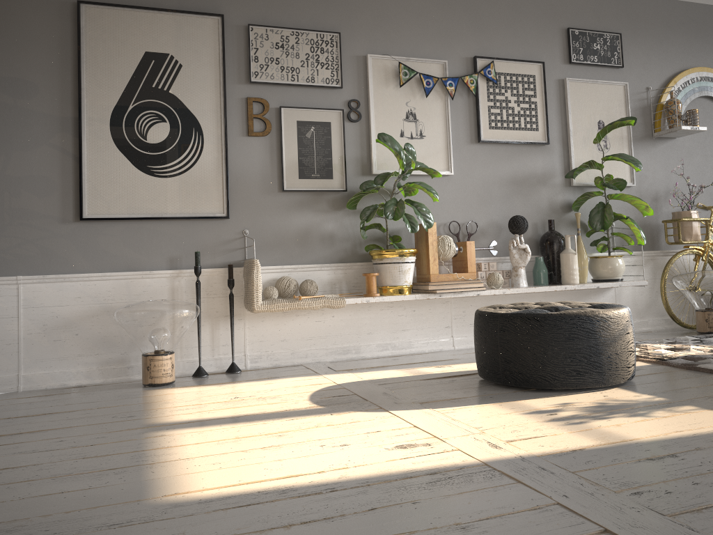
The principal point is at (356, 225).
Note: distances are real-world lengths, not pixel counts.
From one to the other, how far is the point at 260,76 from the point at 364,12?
0.86 meters

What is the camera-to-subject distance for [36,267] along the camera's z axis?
3.30m

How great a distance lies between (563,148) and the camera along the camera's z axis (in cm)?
452

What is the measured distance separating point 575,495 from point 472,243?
2494 mm

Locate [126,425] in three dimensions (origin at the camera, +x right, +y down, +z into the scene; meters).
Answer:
(-0.88, 0.77, 2.36)

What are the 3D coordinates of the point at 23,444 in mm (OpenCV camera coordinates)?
(-1169, 767, 2161)

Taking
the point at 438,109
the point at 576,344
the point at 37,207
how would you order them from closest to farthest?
1. the point at 576,344
2. the point at 37,207
3. the point at 438,109

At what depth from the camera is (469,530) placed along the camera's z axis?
1.31 m

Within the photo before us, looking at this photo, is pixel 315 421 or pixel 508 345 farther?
pixel 508 345

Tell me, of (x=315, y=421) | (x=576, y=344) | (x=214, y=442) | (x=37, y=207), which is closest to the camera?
(x=214, y=442)

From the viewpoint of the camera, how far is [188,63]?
3631 mm

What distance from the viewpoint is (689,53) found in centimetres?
501

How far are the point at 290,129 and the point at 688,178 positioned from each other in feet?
10.1

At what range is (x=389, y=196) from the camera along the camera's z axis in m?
4.02

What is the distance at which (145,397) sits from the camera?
290 centimetres

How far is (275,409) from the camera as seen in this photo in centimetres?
253

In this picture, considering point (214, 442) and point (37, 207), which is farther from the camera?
point (37, 207)

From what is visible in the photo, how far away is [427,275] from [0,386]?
243cm

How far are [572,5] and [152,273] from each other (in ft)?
11.7

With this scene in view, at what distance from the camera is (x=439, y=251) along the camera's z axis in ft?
12.5

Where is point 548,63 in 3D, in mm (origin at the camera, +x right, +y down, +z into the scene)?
(1412, -1189, 4534)

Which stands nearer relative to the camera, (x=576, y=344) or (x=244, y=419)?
(x=244, y=419)

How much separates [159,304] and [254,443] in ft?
4.26
